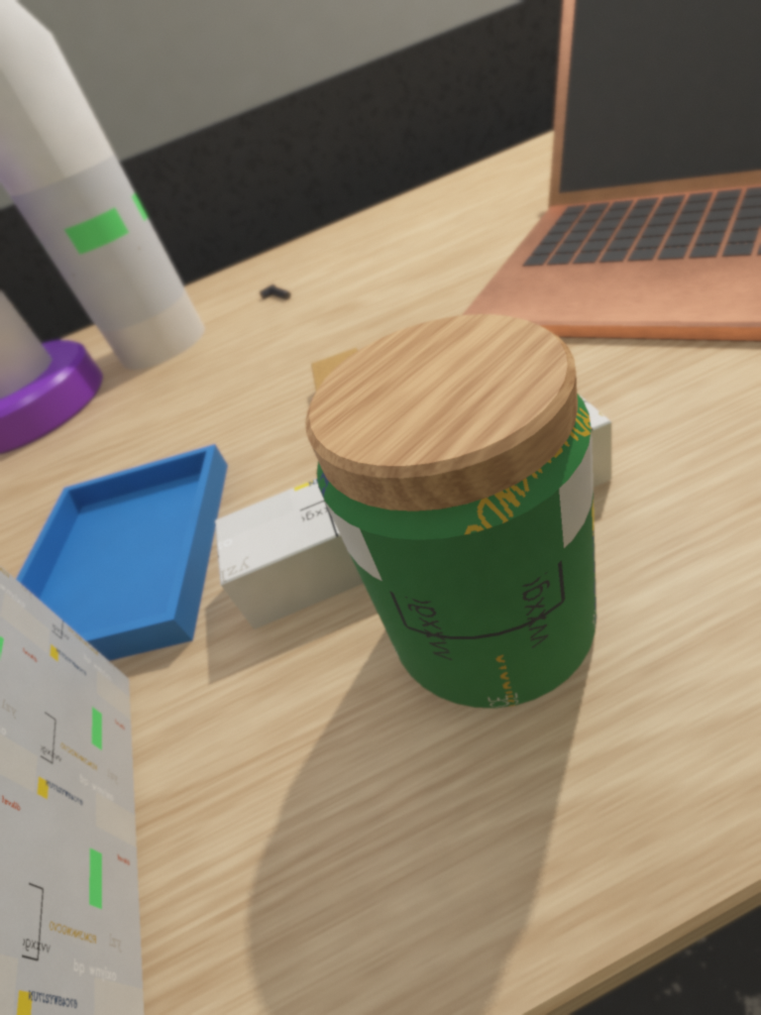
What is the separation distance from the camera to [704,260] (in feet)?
1.194

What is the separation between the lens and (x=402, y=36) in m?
2.341

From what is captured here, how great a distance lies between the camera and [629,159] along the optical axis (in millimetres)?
460

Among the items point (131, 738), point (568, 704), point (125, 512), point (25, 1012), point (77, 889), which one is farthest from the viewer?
point (125, 512)

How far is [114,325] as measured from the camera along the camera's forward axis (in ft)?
1.633

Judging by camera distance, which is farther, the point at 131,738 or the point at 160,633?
the point at 160,633

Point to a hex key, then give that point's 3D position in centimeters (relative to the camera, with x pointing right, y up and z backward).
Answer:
(274,292), at (-10.5, 21.3, -55.8)

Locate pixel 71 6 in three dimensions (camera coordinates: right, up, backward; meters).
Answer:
(-1.449, 2.352, -2.639)

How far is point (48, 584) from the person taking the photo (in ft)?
1.067

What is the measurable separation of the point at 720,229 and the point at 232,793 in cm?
44.9

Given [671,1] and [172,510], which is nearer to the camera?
[172,510]

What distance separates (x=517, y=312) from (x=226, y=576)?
268 millimetres

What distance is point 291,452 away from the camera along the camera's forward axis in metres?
0.358

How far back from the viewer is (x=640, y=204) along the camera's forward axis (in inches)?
17.73

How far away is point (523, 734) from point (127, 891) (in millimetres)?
142

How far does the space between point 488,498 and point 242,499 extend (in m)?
0.228

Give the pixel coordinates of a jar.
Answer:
(466, 502)

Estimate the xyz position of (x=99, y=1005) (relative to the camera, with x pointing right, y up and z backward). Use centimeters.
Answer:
(-7.6, -13.5, -15.2)

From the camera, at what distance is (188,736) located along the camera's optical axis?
0.231m
